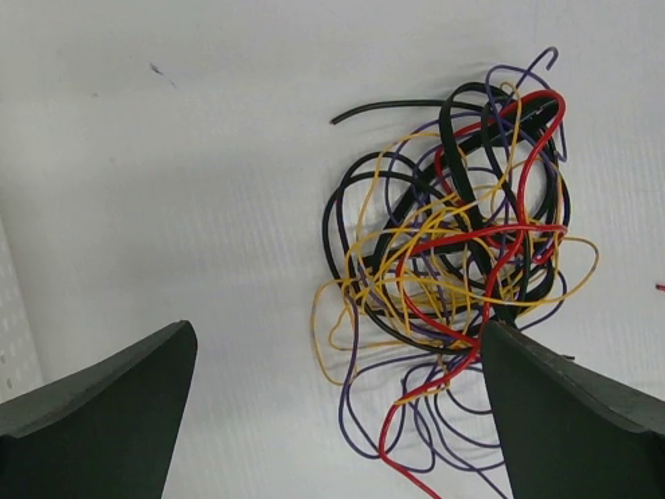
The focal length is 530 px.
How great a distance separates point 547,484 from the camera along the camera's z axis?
0.327ft

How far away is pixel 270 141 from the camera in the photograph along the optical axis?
0.917 feet

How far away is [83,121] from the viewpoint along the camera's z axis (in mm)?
272

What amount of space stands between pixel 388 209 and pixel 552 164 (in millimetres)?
93

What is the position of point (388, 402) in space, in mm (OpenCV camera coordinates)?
(31, 85, 290)

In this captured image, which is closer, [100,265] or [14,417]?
[14,417]

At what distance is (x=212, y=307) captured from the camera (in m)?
0.280

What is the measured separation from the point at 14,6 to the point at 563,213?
0.305 meters

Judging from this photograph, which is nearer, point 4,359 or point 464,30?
point 4,359

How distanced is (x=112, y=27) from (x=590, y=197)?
271 millimetres

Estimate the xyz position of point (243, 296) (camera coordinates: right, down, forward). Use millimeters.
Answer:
(-47, 25, 281)

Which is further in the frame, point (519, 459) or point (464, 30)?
point (464, 30)

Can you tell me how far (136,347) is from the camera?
0.393 ft

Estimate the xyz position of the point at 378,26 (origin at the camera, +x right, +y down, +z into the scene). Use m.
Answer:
(0.024, -0.117, 0.282)

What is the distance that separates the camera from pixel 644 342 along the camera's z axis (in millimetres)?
301

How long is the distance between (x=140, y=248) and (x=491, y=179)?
0.627 feet

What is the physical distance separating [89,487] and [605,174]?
297mm

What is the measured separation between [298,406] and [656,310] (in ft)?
0.703

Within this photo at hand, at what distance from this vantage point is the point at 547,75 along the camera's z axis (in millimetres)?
290

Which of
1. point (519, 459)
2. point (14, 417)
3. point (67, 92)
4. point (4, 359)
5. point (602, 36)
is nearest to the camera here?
point (14, 417)

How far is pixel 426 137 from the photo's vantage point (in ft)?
0.936

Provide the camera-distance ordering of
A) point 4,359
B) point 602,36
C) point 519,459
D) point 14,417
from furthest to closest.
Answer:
1. point 602,36
2. point 4,359
3. point 519,459
4. point 14,417

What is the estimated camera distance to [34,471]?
2.86 inches
